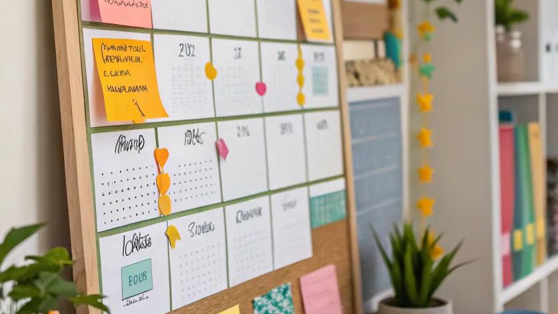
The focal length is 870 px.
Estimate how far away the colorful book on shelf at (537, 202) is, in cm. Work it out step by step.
Edge pixels: (534, 122), (544, 260)
Actual span ≈ 31.0 cm
Apparent span = √((544 - 534)² + (260 - 122)²) = 138 px
Distance = focal length × actual span / apparent span = 870 × 31.0 / 138 = 195.4 cm
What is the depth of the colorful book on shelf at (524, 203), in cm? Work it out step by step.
Edge pixels: (523, 125), (523, 277)
Actual span ≈ 32.5 cm
Apparent span = 277 - 125 = 152 px
Distance = focal length × actual span / apparent span = 870 × 32.5 / 152 = 186.0 cm
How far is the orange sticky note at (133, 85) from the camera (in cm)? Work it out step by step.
Edge pixels: (120, 38), (137, 123)
Actual span ≈ 10.1 cm
Apparent span = √((137 - 120)² + (123 - 38)²) = 87 px
Distance = focal length × actual span / apparent span = 870 × 10.1 / 87 = 101.0 cm
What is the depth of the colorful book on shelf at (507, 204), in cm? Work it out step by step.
Edge pixels: (507, 122), (506, 287)
Actual span ≈ 34.1 cm
Apparent span = √((507 - 506)² + (287 - 122)²) = 165 px
Distance = focal length × actual span / apparent span = 870 × 34.1 / 165 = 179.8 cm
